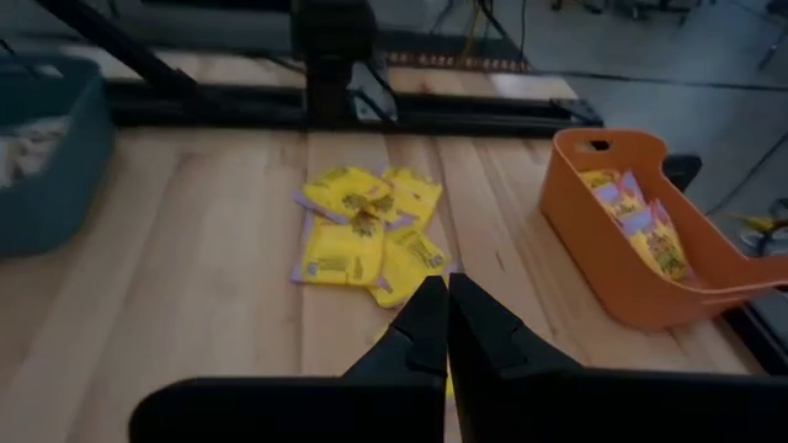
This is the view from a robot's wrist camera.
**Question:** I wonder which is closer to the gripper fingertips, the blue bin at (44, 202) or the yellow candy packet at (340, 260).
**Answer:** The yellow candy packet.

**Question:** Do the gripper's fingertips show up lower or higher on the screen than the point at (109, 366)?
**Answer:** Higher.

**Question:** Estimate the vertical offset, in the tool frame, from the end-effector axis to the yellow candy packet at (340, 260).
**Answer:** Down 9.6 cm.

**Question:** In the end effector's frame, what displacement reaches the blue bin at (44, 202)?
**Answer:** Left 27.8 cm, then down 3.4 cm, then forward 18.9 cm.

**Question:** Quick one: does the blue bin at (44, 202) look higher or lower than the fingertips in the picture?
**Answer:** Higher.

